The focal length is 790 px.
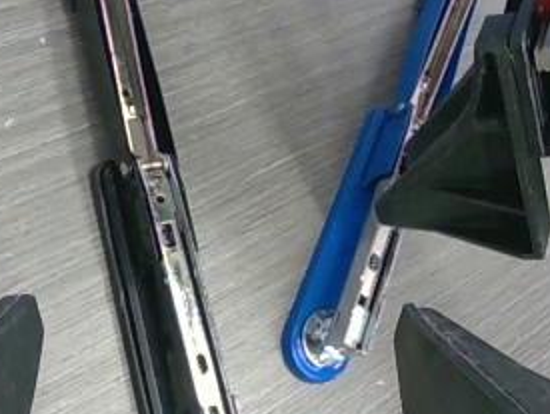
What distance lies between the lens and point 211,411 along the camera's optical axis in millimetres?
321

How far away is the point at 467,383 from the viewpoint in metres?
0.106

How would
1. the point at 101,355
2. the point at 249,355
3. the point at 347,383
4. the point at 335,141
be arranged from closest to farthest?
1. the point at 101,355
2. the point at 249,355
3. the point at 347,383
4. the point at 335,141

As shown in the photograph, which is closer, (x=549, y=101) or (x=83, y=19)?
(x=549, y=101)

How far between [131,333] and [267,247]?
0.280 feet

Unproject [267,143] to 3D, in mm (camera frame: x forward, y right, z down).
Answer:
(398, -5, -32)

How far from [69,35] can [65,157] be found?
5.8 centimetres

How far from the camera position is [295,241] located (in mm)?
395

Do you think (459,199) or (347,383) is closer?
(459,199)

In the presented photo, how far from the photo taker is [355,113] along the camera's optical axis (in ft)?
1.418

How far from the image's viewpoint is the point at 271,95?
0.406 metres

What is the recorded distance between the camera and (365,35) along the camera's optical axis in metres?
0.447

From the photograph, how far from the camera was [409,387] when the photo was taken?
13.9cm

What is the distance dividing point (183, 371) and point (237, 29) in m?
0.179

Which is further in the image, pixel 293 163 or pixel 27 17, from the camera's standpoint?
pixel 293 163

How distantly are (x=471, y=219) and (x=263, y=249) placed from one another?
0.327 ft

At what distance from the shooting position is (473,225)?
346 millimetres

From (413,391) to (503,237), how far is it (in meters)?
0.215

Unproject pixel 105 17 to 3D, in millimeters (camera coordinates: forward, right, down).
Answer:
(334, -73, -81)

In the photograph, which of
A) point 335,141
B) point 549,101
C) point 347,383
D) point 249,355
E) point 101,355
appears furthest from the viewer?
point 335,141

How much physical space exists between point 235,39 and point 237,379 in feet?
0.555

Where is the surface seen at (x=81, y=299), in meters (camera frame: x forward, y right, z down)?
(0.332, -0.083, 0.040)

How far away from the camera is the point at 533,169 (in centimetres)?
30.4
